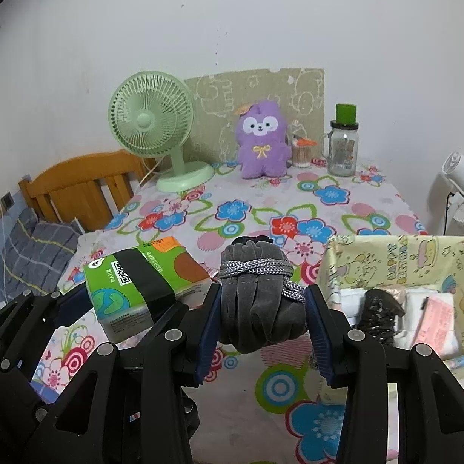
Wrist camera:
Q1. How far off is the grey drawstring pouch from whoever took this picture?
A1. Estimated at 0.107 metres.

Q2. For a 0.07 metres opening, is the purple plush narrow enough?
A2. No

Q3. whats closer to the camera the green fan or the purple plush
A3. Closer: the green fan

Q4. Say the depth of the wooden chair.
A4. 0.728 metres.

